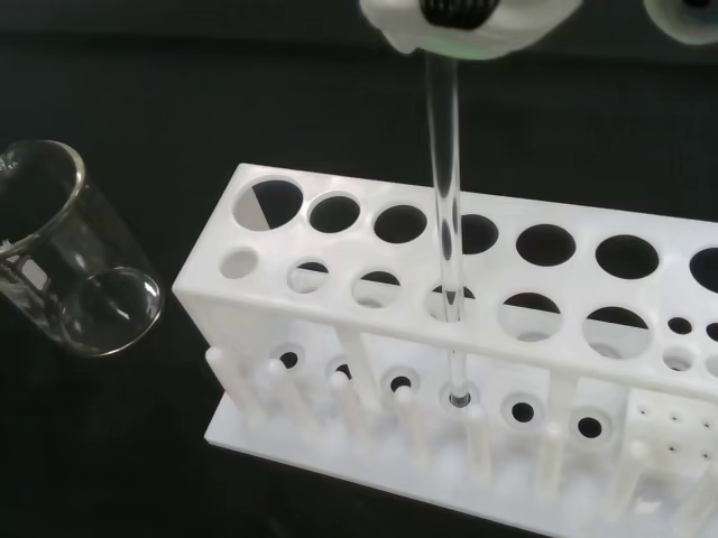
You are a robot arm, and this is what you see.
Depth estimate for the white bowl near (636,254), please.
There isn't a white bowl in this view.

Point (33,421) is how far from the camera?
~35.3 cm

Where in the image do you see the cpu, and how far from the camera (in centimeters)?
I can't find the cpu in this picture.

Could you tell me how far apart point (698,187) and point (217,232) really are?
~25.8 cm

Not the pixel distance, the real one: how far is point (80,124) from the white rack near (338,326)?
~32.1 cm

